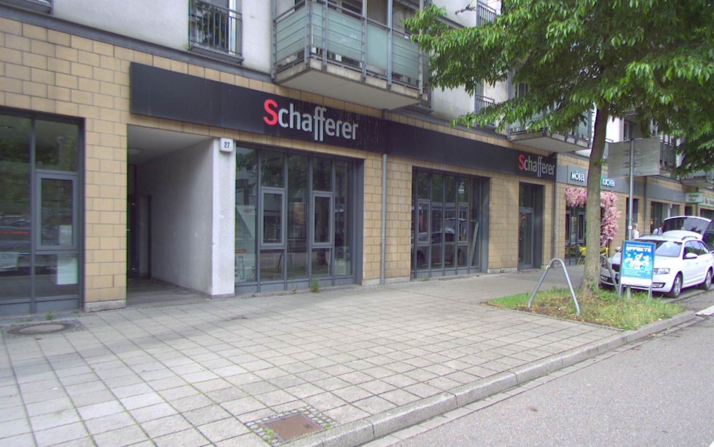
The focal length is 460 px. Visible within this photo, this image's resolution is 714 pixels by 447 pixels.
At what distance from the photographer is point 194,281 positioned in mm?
9474

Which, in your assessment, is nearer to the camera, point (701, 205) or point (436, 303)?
point (436, 303)

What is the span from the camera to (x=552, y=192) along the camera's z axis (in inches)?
668

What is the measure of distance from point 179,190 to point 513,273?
10.0m

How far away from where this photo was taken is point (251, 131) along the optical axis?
9.09m

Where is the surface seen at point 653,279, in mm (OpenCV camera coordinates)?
(6142, 1122, 9481)

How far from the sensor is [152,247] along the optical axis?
11.6 meters

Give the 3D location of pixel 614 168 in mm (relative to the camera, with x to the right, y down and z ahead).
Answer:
(5642, -1158, 10095)

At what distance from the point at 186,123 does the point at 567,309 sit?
7.58 m

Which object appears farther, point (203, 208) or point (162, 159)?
point (162, 159)

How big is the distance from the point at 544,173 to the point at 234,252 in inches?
462

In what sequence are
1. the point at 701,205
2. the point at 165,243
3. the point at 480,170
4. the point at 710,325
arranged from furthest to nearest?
the point at 701,205 > the point at 480,170 > the point at 165,243 > the point at 710,325

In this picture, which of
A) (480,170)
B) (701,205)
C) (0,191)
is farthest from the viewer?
(701,205)

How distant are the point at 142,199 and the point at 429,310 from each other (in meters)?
8.72

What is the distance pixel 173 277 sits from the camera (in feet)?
34.2

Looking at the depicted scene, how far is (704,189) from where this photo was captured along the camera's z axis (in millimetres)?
27321

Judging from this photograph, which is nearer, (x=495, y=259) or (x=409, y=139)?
(x=409, y=139)

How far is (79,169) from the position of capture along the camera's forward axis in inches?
299

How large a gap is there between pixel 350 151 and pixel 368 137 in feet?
1.85

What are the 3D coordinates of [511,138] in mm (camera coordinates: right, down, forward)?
(5033, -2640, 15073)

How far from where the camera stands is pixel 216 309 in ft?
25.6

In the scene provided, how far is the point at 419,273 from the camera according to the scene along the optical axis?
42.4 feet

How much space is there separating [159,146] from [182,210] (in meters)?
1.43
